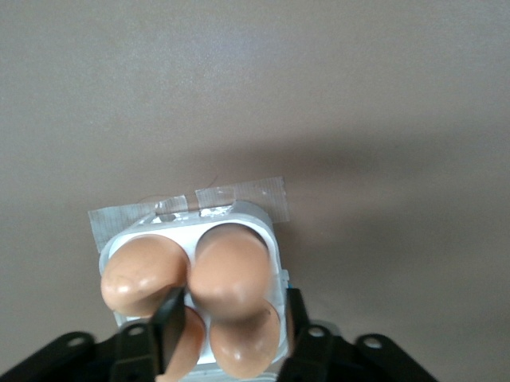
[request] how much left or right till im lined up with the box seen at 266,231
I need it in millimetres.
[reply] right by 16
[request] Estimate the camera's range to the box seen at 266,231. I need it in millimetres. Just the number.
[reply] 167
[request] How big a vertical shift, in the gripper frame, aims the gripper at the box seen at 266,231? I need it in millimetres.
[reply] up by 38
